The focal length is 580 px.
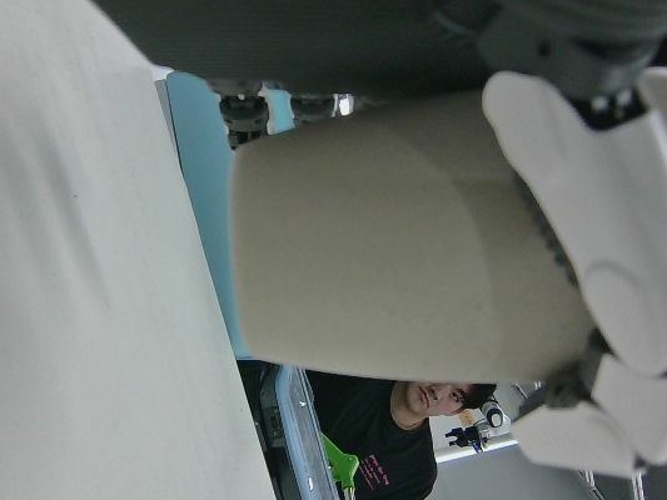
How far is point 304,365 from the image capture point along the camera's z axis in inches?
4.88

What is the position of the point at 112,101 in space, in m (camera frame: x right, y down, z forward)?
(-0.145, -0.097, 0.372)

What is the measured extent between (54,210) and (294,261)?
0.198 m

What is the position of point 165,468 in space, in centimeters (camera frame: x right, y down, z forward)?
(-9.4, 12.2, 32.3)

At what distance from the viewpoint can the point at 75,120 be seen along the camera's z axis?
31.1 cm

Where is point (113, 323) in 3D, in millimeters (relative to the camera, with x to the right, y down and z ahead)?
(-115, 38, 300)

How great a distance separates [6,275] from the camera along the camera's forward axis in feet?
0.712

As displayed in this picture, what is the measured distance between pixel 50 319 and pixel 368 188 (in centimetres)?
18.8

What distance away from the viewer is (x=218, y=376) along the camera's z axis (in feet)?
1.537

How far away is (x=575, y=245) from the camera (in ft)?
0.266

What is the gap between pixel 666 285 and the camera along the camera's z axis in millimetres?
74

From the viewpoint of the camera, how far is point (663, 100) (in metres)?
0.093

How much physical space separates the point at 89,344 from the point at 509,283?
0.740 ft

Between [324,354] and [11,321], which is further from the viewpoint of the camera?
[11,321]

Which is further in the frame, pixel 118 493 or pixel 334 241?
pixel 118 493

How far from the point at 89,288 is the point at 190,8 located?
9.00 inches

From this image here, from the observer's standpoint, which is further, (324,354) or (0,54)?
(0,54)

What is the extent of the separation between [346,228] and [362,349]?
2.4 cm

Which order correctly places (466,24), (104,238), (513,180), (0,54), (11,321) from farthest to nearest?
(104,238), (0,54), (11,321), (513,180), (466,24)

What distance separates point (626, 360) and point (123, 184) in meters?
0.332

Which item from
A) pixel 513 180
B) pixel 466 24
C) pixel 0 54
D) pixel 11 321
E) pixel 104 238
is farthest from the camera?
pixel 104 238

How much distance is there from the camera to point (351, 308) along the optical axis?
10.8cm

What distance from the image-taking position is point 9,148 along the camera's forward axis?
23.9 centimetres
